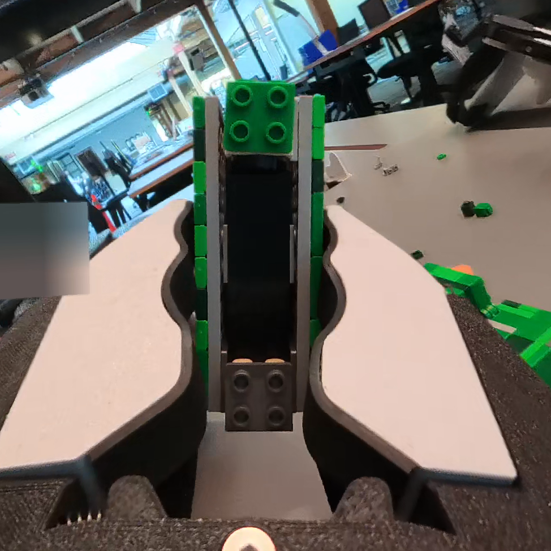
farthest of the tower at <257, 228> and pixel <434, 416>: The tower at <257, 228>.
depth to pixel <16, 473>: 6cm.
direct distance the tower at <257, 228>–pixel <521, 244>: 26cm.
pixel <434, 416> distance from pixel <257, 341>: 6cm.
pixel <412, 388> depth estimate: 8cm.
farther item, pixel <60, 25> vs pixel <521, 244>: Pixel <60, 25>.
